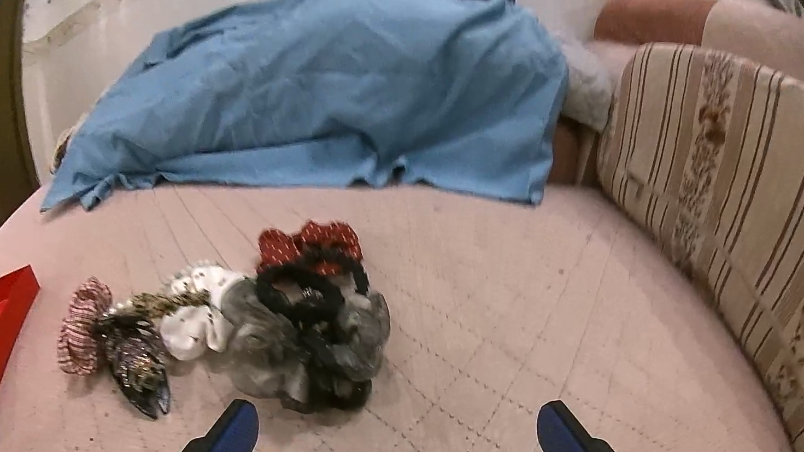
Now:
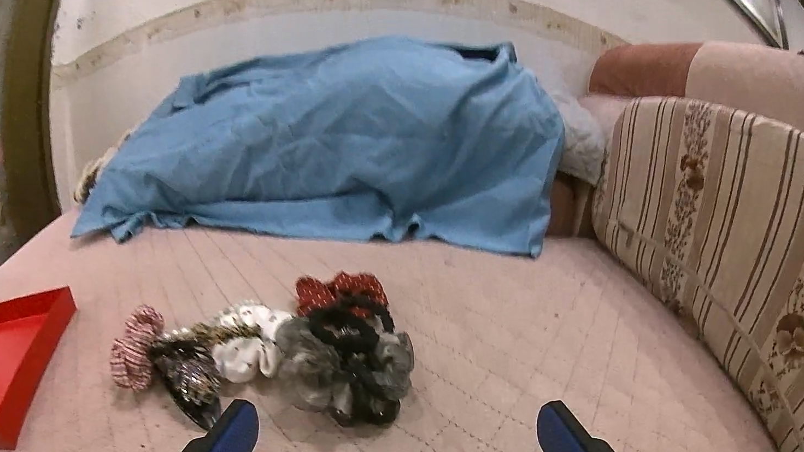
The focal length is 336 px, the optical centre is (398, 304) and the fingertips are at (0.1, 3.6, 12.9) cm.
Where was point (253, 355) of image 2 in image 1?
[198, 327]
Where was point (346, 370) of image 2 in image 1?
[302, 344]
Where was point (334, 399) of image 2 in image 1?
[286, 381]
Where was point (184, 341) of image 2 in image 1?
[123, 317]
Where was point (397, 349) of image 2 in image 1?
[366, 316]
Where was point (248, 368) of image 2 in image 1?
[194, 342]
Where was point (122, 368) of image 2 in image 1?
[66, 352]
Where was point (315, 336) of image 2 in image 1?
[263, 305]
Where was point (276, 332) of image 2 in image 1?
[221, 299]
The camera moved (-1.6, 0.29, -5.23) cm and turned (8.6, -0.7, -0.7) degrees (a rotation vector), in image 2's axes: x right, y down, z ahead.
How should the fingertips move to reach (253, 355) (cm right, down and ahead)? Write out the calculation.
Same point in image 1: (198, 327)
Lens distortion: too large to triangulate
Estimated depth ≈ 24.2 cm
Right of the camera ≈ -11.3 cm
Down from the camera ≈ 3.9 cm
Offset = (right, down, depth) − fingertips = (-11.3, 3.9, 24.2) − (0.1, 3.6, 12.9) = (-11.4, 0.3, 11.3) cm
Between the fingers? no
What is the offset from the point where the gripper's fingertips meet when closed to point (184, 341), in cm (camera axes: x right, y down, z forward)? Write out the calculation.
Same point in image 1: (123, 317)
Lens distortion: too large to triangulate
Estimated depth ≈ 22.5 cm
Right of the camera ≈ -16.9 cm
Down from the camera ≈ 2.9 cm
Offset = (right, down, depth) − fingertips = (-16.9, 2.9, 22.5) − (0.1, 3.6, 12.9) = (-17.0, -0.7, 9.6) cm
Between the fingers? no
